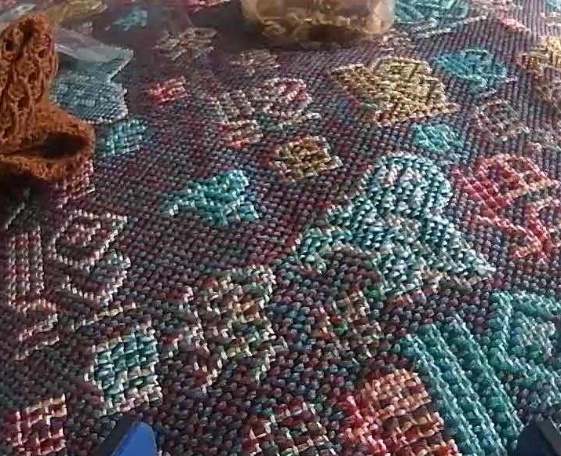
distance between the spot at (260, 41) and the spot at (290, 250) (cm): 14
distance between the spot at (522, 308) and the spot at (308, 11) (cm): 17
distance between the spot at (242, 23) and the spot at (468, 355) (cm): 21
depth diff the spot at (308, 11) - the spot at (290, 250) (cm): 7
